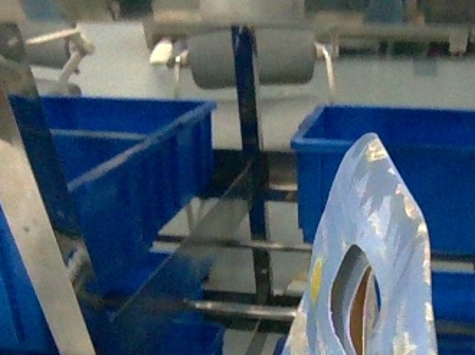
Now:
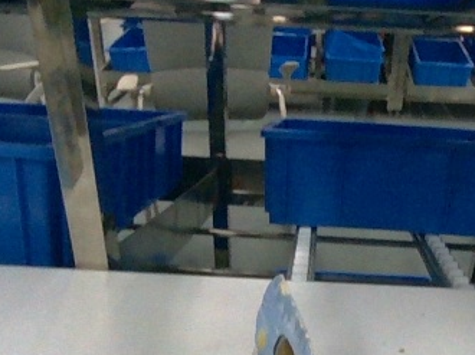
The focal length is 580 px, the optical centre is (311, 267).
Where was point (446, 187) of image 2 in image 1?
out of view
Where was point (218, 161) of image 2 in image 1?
[252, 153]
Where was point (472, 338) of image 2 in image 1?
out of view
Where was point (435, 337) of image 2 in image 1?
out of view
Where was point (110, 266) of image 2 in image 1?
out of view
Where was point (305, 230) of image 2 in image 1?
hidden
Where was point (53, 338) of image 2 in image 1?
out of view
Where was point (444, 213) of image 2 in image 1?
out of view
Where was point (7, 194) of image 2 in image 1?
out of view
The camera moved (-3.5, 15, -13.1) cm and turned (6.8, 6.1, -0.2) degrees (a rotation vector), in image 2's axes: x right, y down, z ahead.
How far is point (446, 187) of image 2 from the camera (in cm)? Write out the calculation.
Same point in image 1: out of view, so can't triangulate
Estimated depth ≈ 100.4 cm
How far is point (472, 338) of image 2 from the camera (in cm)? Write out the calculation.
Same point in image 1: out of view, so can't triangulate
Estimated depth ≈ 57.0 cm
